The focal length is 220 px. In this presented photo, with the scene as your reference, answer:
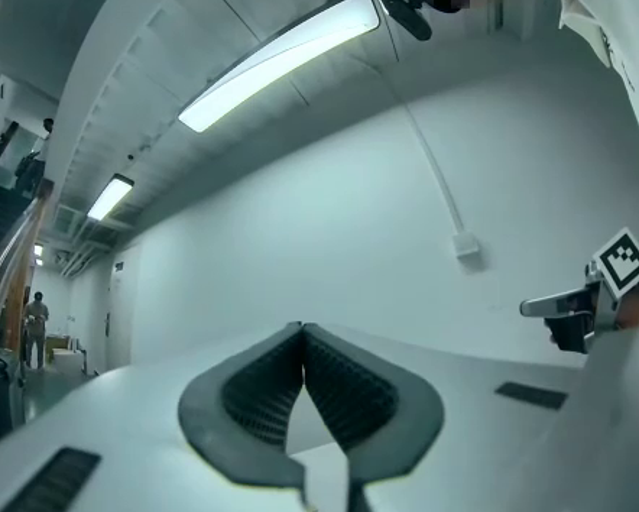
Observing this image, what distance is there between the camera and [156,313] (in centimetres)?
180.8

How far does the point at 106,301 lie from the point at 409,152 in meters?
4.49

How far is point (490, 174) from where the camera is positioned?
82.2 cm

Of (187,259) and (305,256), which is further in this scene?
(187,259)

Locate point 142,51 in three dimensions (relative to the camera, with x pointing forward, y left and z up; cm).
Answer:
(71.5, 109.4, 121.7)

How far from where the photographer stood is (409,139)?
1.02 meters

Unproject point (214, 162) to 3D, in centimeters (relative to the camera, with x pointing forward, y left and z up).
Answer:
(182.7, 101.4, 87.9)

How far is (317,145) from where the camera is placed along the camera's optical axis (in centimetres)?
129.7

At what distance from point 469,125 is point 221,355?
1.98 m

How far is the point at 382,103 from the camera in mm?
1124

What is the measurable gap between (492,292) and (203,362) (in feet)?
5.71

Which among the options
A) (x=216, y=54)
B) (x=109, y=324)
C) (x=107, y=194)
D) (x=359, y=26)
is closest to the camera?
(x=359, y=26)

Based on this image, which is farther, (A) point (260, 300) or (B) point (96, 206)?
(B) point (96, 206)

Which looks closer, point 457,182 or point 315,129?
point 457,182

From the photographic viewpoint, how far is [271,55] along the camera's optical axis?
0.73m

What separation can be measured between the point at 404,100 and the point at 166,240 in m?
2.42

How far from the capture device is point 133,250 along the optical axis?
2400 mm

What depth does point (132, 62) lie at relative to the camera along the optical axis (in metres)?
0.76

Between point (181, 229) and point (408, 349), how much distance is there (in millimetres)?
2053

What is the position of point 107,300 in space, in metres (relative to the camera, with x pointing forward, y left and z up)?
(2.641, 3.332, -0.878)

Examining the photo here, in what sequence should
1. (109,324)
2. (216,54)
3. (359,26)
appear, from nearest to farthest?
(359,26), (216,54), (109,324)

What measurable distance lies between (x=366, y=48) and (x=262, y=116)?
36.52 inches

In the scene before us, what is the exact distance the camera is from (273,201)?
1.37m
